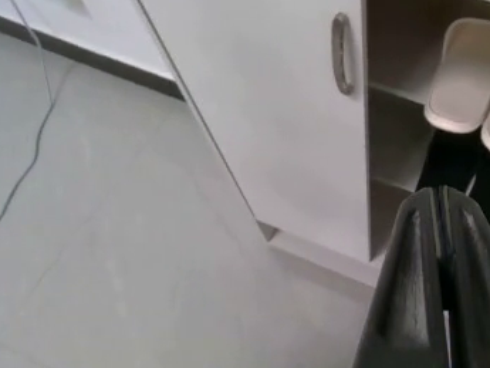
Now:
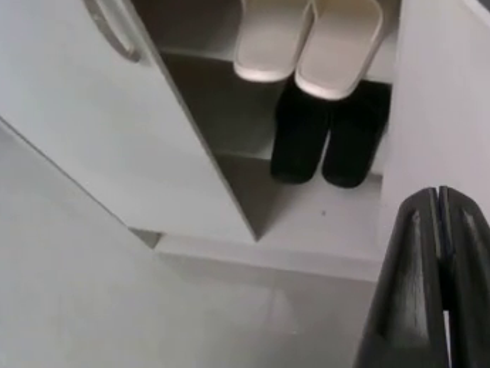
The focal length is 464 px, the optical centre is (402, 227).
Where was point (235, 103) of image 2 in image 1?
[388, 129]
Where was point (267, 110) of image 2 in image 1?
[421, 143]
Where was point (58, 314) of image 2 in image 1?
[180, 284]
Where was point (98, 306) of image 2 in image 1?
[215, 285]
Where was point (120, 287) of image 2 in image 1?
[236, 272]
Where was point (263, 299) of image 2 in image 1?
[363, 315]
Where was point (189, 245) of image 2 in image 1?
[305, 247]
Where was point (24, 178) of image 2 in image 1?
[176, 153]
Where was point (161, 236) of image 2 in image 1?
[277, 232]
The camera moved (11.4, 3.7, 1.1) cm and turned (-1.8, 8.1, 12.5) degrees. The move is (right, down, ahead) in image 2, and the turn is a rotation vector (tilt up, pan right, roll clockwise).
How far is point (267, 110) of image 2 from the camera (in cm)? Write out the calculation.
Match in image 1: (421, 143)
Lens distortion: small
Without the rotation = (421, 143) rotated by (1.8, -8.1, -12.5) degrees = (335, 132)
Disparity in x = 335 - 267 = 68 px
Pixels from centre = 335 - 402 = -67 px
Depth = (focal length * move right - pixels from centre * move ahead) / disparity = (464 * 11.4 - (-67) * 1.1) / 68 = (5289.6 - (-73.7)) / 68 = 5363.3 / 68 = 78.9 cm
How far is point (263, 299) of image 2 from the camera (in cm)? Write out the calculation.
Match in image 1: (363, 315)
Lens distortion: small
Without the rotation = (363, 315) rotated by (1.8, -8.1, -12.5) degrees = (316, 315)
Disparity in x = 316 - 263 = 53 px
Pixels from centre = 316 - 402 = -86 px
Depth = (focal length * move right - pixels from centre * move ahead) / disparity = (464 * 11.4 - (-86) * 1.1) / 53 = (5289.6 - (-94.6)) / 53 = 5384.2 / 53 = 101.6 cm
